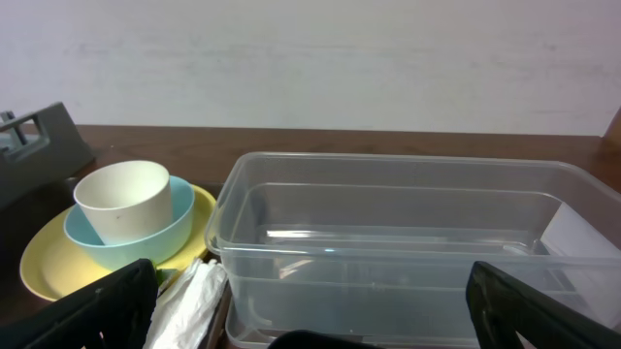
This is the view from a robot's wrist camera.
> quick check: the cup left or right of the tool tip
The cup? left.
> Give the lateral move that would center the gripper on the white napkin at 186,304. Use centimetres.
It comes to 9.7 centimeters to the left.
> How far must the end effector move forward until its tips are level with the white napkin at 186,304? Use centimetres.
11.1 centimeters.
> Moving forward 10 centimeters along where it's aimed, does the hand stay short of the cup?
yes
